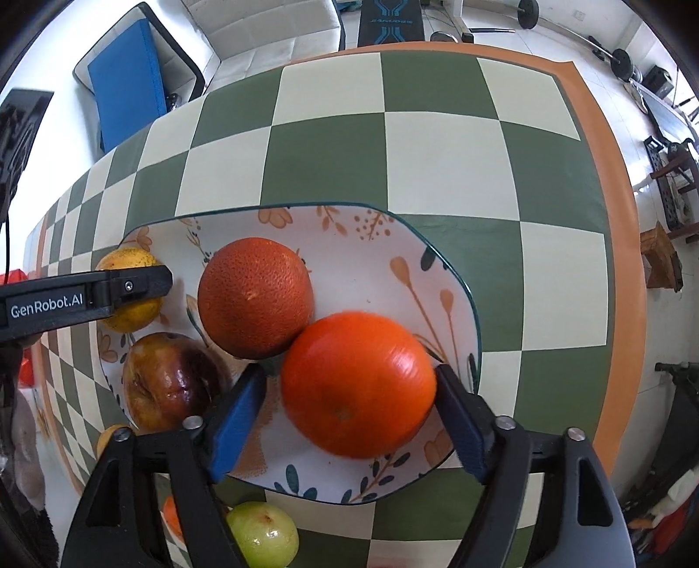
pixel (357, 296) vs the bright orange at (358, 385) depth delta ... 48 mm
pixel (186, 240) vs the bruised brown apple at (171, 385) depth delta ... 45 mm
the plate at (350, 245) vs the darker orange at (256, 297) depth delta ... 31 mm
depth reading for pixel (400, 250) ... 117 mm
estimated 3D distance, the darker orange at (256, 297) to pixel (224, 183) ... 115 mm
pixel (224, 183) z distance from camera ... 161 mm
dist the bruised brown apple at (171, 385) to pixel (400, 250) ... 122 mm
